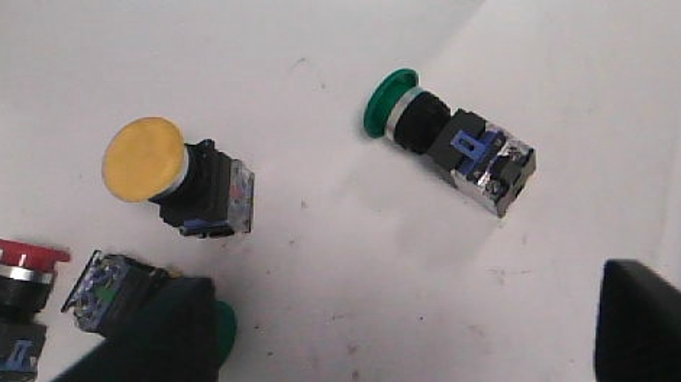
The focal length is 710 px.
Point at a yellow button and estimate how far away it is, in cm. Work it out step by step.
Location: (142, 162)
Edges: (103, 159), (183, 159)
Apparent size = 183 − 103 = 80 px
Actual size ≈ 3.6 cm
Distance from the camera = focal length × actual size / apparent size = 710 × 3.6 / 80 = 31.9 cm
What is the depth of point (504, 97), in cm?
35.2
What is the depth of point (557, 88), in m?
0.346
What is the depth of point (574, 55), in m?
0.351
